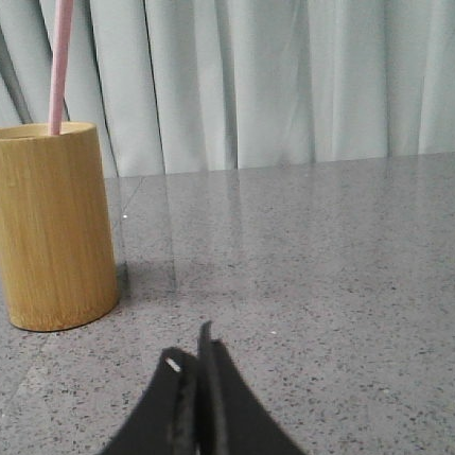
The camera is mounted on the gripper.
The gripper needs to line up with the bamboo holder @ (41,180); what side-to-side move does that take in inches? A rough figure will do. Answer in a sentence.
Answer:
That's 4 inches to the left.
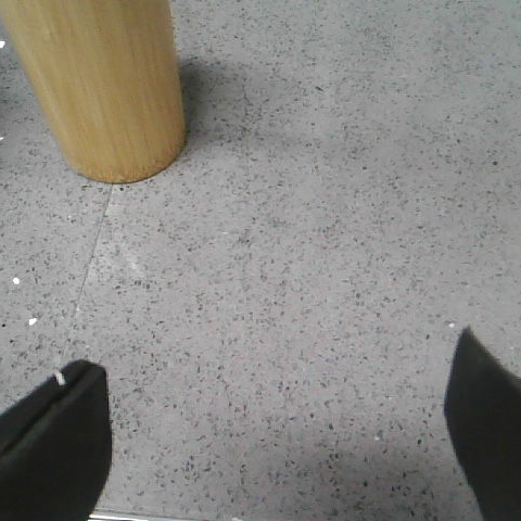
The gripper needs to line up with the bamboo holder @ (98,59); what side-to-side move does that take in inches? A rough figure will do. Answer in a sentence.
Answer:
That's 3 inches to the left.
